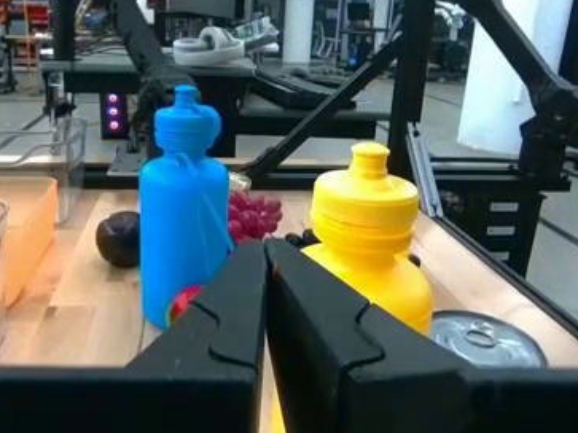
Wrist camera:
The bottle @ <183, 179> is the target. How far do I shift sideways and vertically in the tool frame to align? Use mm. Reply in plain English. To line the gripper up with the bottle @ <183, 179> in its own frame, it should move 36 millimetres left and 85 millimetres down.
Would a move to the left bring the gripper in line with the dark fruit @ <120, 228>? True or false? True.
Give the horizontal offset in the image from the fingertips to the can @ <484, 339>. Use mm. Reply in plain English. I need to move sideways to line up with the can @ <484, 339>, and the move is 185 millimetres right.
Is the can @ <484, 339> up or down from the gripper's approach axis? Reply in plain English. To aim directly at the can @ <484, 339>, the end effector must shift, in its own frame, down.
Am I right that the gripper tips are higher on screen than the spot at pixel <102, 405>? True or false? True.
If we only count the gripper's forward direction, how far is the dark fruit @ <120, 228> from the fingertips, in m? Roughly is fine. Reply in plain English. Looking down the gripper's axis, the fingertips are behind the dark fruit @ <120, 228> by 0.37 metres.
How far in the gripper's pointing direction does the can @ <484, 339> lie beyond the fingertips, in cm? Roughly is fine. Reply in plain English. The approach-axis offset between the TCP and the can @ <484, 339> is 21 centimetres.
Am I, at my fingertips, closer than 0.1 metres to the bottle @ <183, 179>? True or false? False.
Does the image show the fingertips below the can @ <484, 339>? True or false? False.
